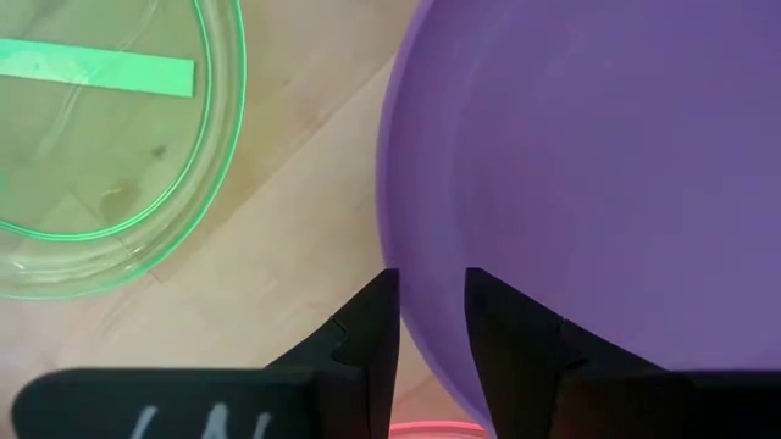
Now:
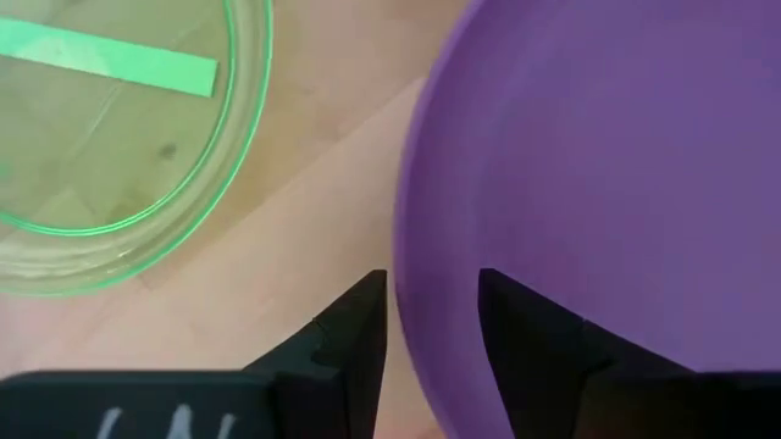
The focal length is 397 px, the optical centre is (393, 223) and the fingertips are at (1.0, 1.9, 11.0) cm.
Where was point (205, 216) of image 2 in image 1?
[205, 210]
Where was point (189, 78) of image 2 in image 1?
[169, 80]
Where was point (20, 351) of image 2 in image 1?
[48, 350]
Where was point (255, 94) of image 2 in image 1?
[235, 90]
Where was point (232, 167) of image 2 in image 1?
[223, 162]
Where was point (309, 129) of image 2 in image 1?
[289, 118]
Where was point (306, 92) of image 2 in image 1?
[283, 83]
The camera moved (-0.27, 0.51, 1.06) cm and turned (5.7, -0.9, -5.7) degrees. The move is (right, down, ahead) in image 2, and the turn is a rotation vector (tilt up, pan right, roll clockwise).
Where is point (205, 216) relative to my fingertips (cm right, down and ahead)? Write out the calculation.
Match in image 1: (205, 210)
Lens distortion: small
With the camera's turn undone = (205, 210) rotated by (-5.7, 0.9, 5.7) degrees = (213, 231)
Disparity in y = 231 - 216 = 15 px
Pixels from centre = 231 - 223 = 8 px
Depth = (focal length · move down - pixels from centre · move ahead) / disparity = (397 · 0.51 - 8 · 1.06) / 15 = (202.47 - 8.48) / 15 = 193.99 / 15 = 12.9 cm
Right of the camera = (x - centre x) · depth / focal length = (205 - 393) · 12.9 / 397 = -6.1 cm
Down from the camera = (y - centre y) · depth / focal length = (216 - 223) · 12.9 / 397 = -0.2 cm
From the fingertips = (right, down, depth) - fingertips = (-6.1, -0.2, 12.9) - (1.0, 1.9, 11.0) = (-7.1, -2.1, 1.9) cm
Between the fingers? no
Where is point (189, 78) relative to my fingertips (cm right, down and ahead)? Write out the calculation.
Match in image 1: (169, 80)
Lens distortion: small
With the camera's turn undone = (169, 80) rotated by (-5.7, 0.9, 5.7) degrees = (197, 104)
Disparity in y = 104 - 78 = 26 px
Pixels from centre = 104 - 223 = -119 px
Depth = (focal length · move down - pixels from centre · move ahead) / disparity = (397 · 0.51 - (-119) · 1.06) / 26 = (202.47 - (-126.14)) / 26 = 328.61 / 26 = 12.6 cm
Right of the camera ≈ -6.6 cm
Down from the camera ≈ -4.7 cm
From the fingertips = (right, down, depth) - fingertips = (-6.6, -4.7, 12.6) - (1.0, 1.9, 11.0) = (-7.6, -6.6, 1.6) cm
Between the fingers? no
